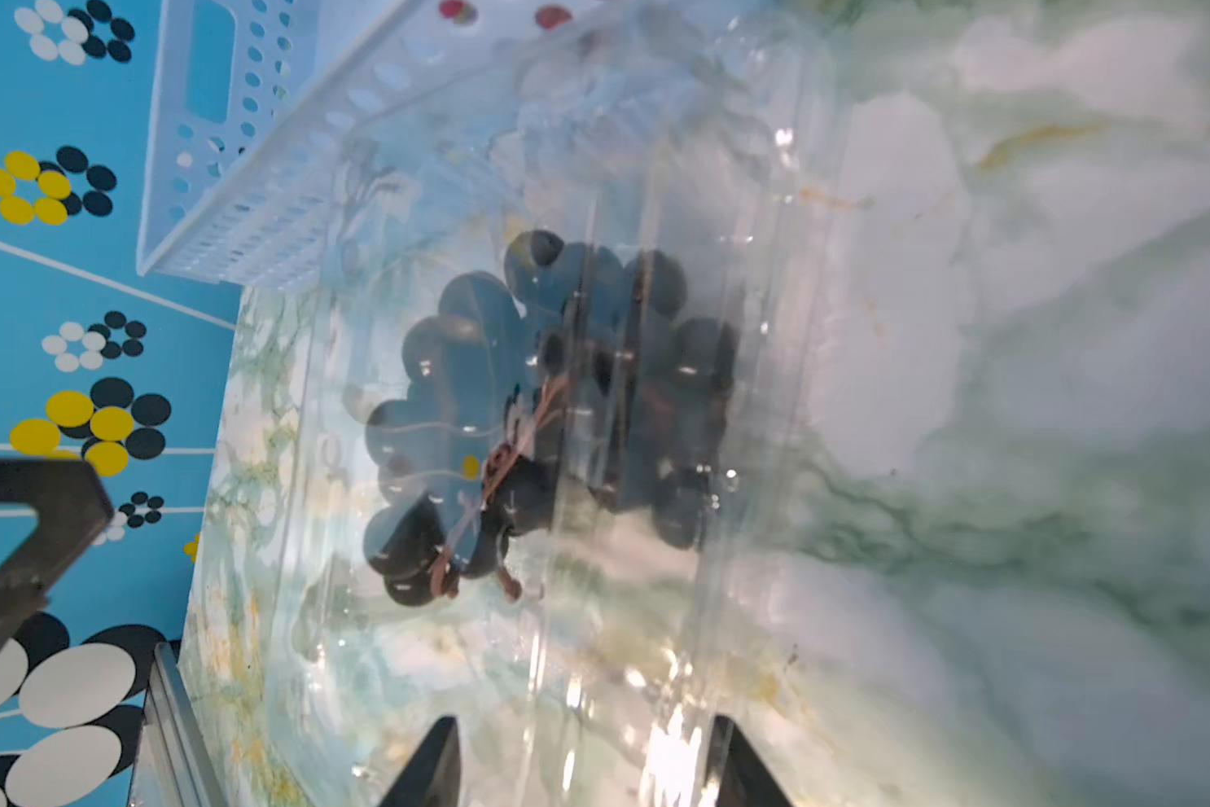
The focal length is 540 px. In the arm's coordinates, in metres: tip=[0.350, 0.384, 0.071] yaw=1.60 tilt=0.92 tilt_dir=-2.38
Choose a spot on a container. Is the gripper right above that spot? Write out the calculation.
Container: pixel (296, 45)
Going straight down, the gripper lands at: (721, 684)
Offset right in the picture ~ -0.262 m
Offset up in the picture ~ 0.318 m
Picture right, in the arm's axes = (cos(yaw), sin(yaw)) = (cos(1.60), sin(1.60)) = (-0.029, 1.000)
Picture up, in the arm's axes = (-sin(yaw), cos(yaw)) = (-1.000, -0.029)
Move = offset right * picture right + offset up * picture up = -0.262 * (-0.029, 1.000) + 0.318 * (-1.000, -0.029) = (-0.310, -0.271) m
New position = tip + move = (0.350, 0.384) + (-0.310, -0.271) = (0.040, 0.113) m
Length of the move = sqrt((-0.310)**2 + (-0.271)**2) = 0.412 m
Lined up (within 0.02 m)? 0.412 >= 0.02, so no
